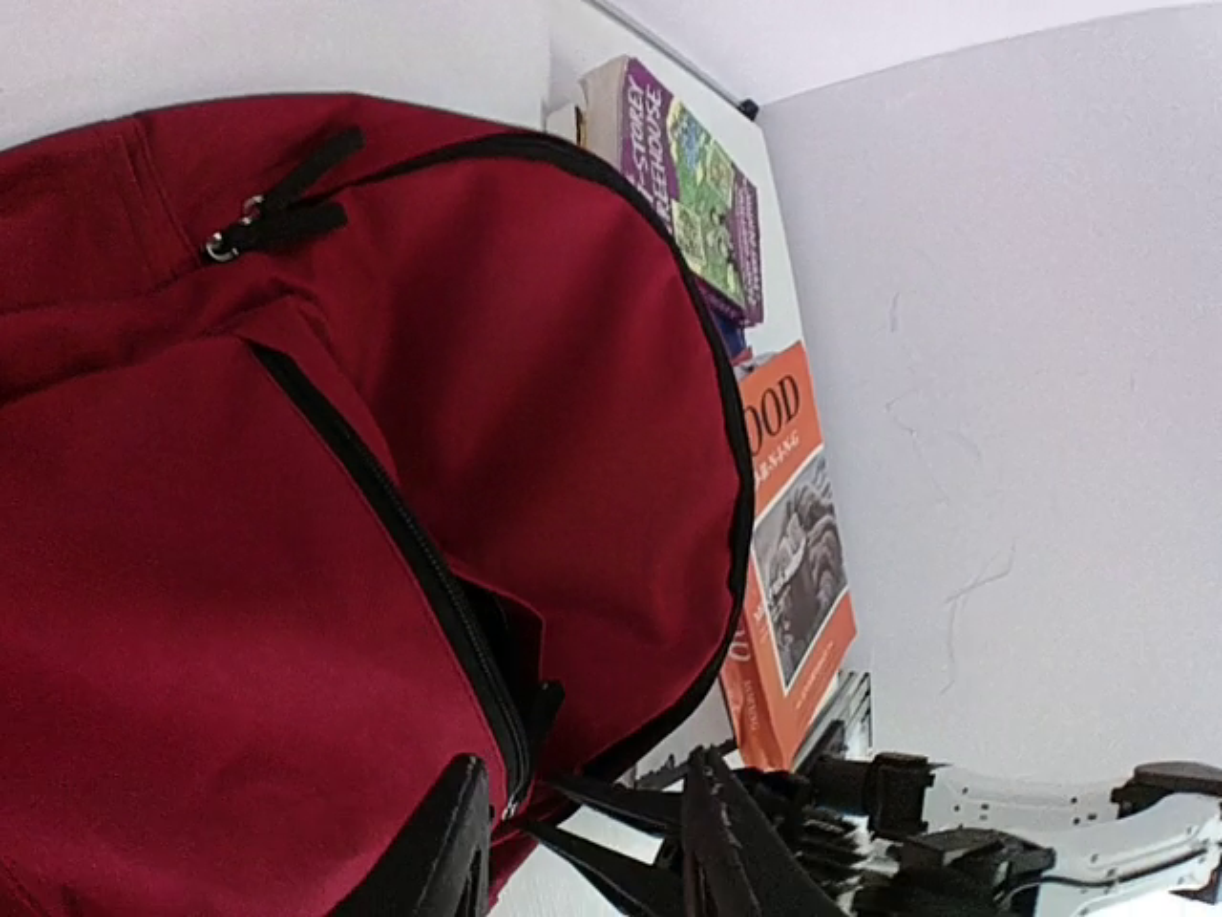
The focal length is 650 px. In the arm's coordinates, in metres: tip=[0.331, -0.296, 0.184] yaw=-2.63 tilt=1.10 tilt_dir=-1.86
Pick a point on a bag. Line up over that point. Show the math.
Bag: pixel (312, 625)
Going straight down, the gripper lands at: (312, 702)
Offset right in the image ≈ -0.001 m
Offset up in the image ≈ 0.020 m
Image right, in the arm's axes = (cos(yaw), sin(yaw)) = (cos(-2.63), sin(-2.63)) = (-0.872, -0.490)
Image up, in the arm's axes = (-sin(yaw), cos(yaw)) = (0.490, -0.872)
Move = offset right × image right + offset up × image up = -0.001 × (-0.872, -0.490) + 0.020 × (0.490, -0.872) = (0.011, -0.017) m
New position = tip + move = (0.331, -0.296) + (0.011, -0.017) = (0.342, -0.313) m
Distance to move = √(0.011² + (-0.017)²) = 0.02025 m
Lined up before the move (within 0.02 m)? 0.02025 ≥ 0.02, so no
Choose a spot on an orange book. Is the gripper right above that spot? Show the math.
Orange book: pixel (795, 635)
Going straight down, the gripper lands at: (312, 702)
Offset right in the image ≈ 0.366 m
Offset up in the image ≈ -0.004 m
Image right, in the arm's axes = (cos(yaw), sin(yaw)) = (cos(-2.63), sin(-2.63)) = (-0.872, -0.490)
Image up, in the arm's axes = (-sin(yaw), cos(yaw)) = (0.490, -0.872)
Move = offset right × image right + offset up × image up = 0.366 × (-0.872, -0.490) + (-0.004) × (0.490, -0.872) = (-0.321, -0.176) m
New position = tip + move = (0.331, -0.296) + (-0.321, -0.176) = (0.010, -0.472) m
Distance to move = √((-0.321)² + (-0.176)²) = 0.366 m
Lined up (within 0.02 m)? 0.366 ≥ 0.02, so no
